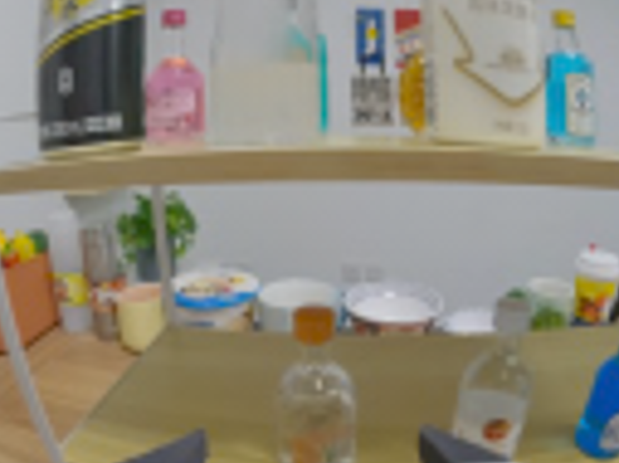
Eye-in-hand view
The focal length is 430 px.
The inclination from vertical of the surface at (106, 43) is 1°.
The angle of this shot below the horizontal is 15°.
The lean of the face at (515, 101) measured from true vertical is 1°.
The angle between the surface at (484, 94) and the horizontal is 89°.
